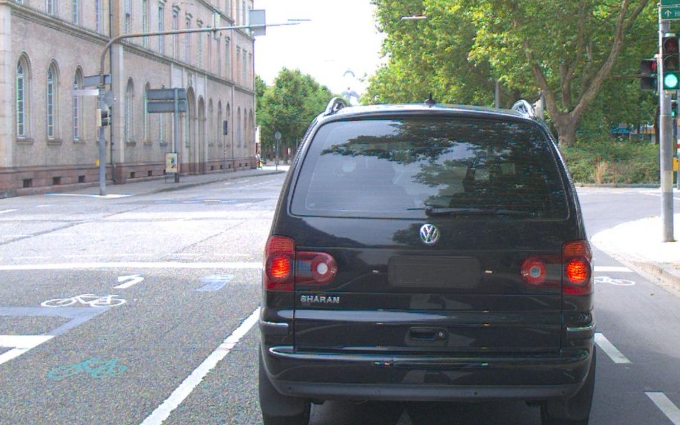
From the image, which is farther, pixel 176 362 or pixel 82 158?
pixel 82 158

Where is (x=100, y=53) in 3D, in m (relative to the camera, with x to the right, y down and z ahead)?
(-9.91, -6.28, 46.25)

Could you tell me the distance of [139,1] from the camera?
51613 millimetres

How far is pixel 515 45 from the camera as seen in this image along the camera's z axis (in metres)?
45.0

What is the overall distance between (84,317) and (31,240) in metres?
9.50

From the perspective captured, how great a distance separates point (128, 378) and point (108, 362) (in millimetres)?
550

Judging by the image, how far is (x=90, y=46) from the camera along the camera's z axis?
148 ft

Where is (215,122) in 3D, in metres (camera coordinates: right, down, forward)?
(-7.89, -5.50, 70.92)

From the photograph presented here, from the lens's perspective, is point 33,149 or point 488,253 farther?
point 33,149

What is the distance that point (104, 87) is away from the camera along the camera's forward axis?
39.2 m

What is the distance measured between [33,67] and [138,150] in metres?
13.1

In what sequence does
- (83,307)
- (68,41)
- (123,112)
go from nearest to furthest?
(83,307) < (68,41) < (123,112)

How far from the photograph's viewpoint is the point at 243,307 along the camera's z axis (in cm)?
1074

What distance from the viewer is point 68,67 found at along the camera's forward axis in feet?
138

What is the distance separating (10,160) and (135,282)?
24.8 m

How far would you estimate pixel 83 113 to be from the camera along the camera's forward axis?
44286 mm

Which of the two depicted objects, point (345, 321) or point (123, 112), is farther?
point (123, 112)

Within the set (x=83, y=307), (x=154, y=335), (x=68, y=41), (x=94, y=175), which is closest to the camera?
(x=154, y=335)

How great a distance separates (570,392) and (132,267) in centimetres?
985

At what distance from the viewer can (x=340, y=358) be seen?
5189 mm

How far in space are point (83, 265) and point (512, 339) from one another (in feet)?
34.2

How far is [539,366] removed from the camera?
5.21 metres

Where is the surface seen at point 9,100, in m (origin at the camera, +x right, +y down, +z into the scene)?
(-10.49, -3.41, 35.91)
